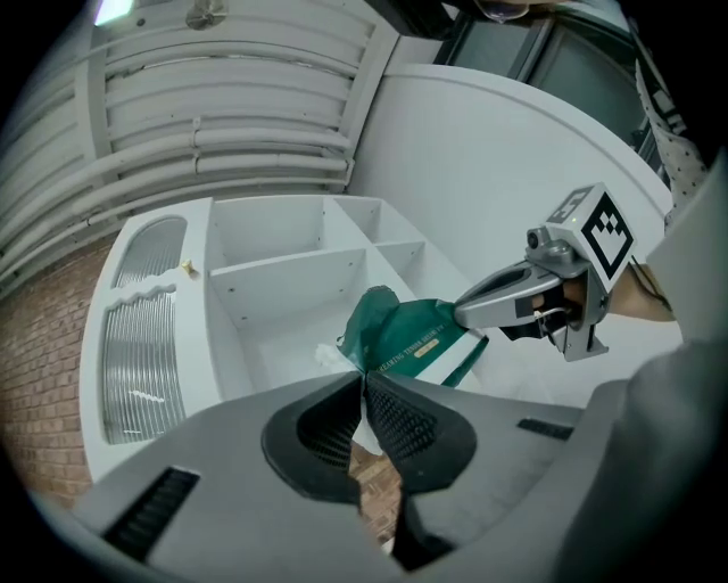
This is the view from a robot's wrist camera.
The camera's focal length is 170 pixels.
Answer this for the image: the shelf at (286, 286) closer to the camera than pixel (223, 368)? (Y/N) N.
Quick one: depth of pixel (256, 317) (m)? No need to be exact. I'd say 0.44 meters.
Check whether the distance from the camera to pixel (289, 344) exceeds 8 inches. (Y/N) Y.
